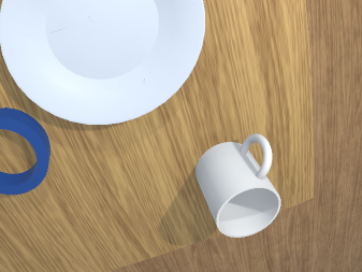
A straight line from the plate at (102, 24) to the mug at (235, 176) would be 22 cm long.
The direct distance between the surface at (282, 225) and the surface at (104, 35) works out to 154 cm.
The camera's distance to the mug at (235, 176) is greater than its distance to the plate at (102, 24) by 5 cm.
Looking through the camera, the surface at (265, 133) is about 44 cm away.
